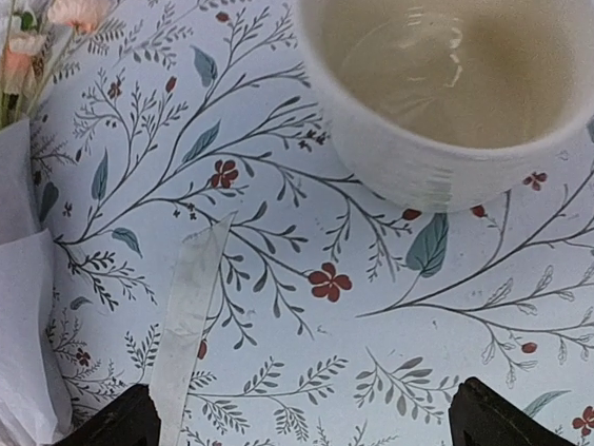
tool tip to the paper at pixel 200,253, distance please
Roughly is fine.
Answer: 11 cm
